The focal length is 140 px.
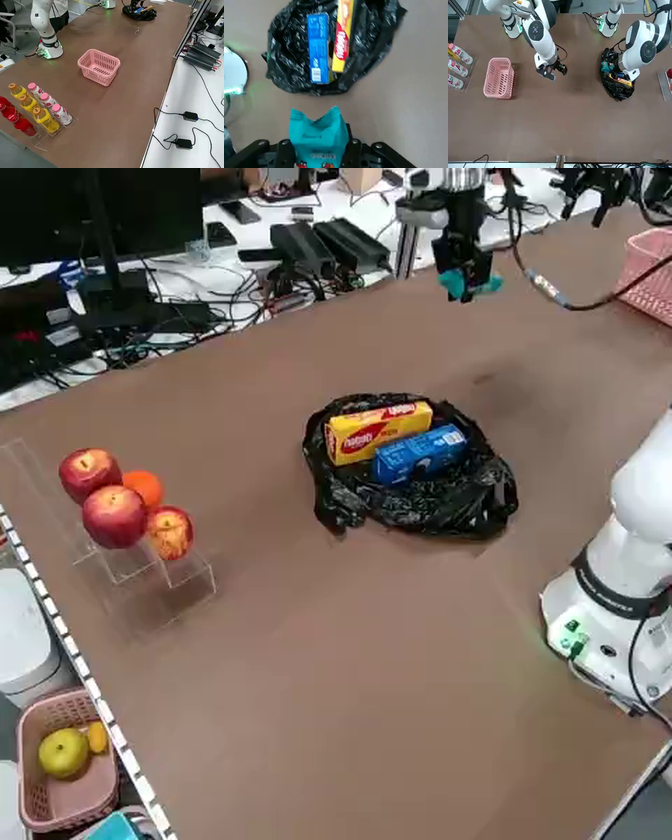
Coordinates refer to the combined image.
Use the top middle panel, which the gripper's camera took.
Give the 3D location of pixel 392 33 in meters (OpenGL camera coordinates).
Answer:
(0.123, 0.117, -0.300)

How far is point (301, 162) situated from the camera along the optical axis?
0.276ft

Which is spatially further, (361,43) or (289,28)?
(289,28)

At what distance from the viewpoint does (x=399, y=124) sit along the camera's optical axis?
39.7 centimetres

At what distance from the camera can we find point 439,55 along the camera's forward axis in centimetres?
32.9

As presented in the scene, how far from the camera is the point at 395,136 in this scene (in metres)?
0.410

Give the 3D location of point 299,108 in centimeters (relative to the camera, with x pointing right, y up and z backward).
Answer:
(-13.4, -8.4, -49.6)

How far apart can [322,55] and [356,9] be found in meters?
0.135

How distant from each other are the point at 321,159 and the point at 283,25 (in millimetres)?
415

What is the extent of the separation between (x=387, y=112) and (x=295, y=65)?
30.7 centimetres

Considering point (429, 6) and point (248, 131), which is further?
point (248, 131)

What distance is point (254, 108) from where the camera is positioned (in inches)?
22.27

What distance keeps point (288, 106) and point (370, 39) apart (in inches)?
14.87

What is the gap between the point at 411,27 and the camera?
333 mm

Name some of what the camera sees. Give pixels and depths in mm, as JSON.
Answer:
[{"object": "teal snack", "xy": [318, 135], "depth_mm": 104}]

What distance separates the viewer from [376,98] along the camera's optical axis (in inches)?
15.80

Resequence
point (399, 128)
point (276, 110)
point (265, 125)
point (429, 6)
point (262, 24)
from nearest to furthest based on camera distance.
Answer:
point (429, 6) < point (399, 128) < point (262, 24) < point (276, 110) < point (265, 125)

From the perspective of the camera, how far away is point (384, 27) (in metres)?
0.288
